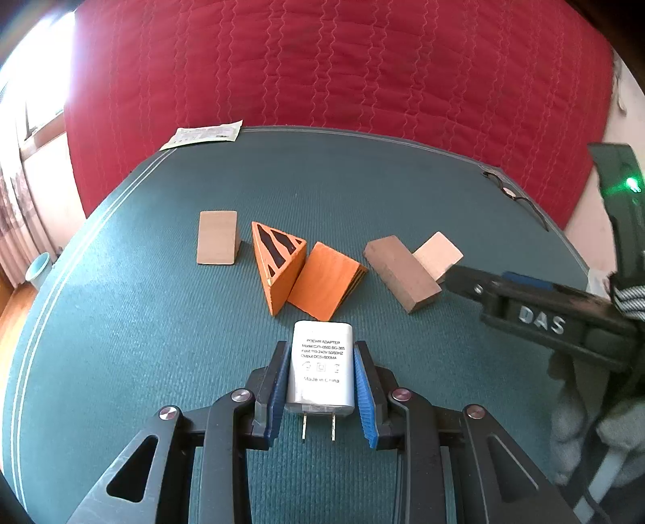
depth difference (the pale wooden block at pixel (437, 253) farther than the green table mat at pixel (161, 322)) (centimetres): 4.2
greater camera distance (the white power adapter at pixel (321, 366), the plain wooden wedge at pixel (216, 238)): plain wooden wedge
lens-to-brown wooden block at pixel (400, 272) distance (centimetres): 16.0
the paper leaflet at pixel (203, 135) observed depth (centimetres): 35.9
closer one (point (340, 179), point (382, 482)): point (382, 482)
point (191, 186) range from camera (centimetres): 24.3
farther from viewpoint point (350, 228) vs point (213, 328): point (350, 228)
distance between the pale wooden block at pixel (437, 253) and point (375, 336) (centimetres): 8.3
